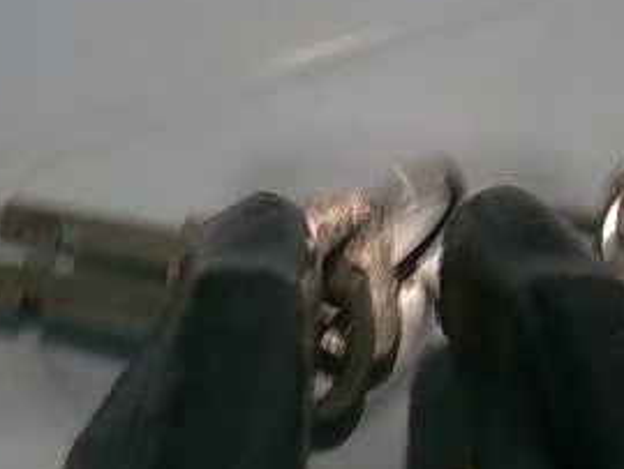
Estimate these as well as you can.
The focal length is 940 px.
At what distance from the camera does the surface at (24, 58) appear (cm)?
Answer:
About 13.9 cm from the camera.
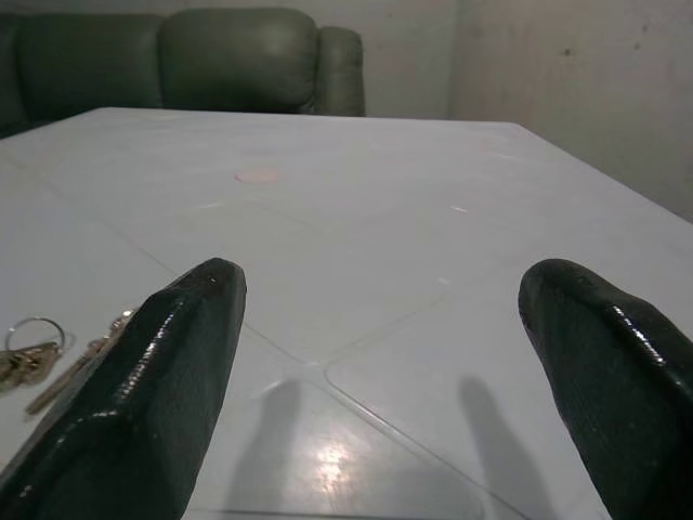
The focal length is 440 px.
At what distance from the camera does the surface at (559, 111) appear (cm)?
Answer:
About 84.8 cm from the camera.
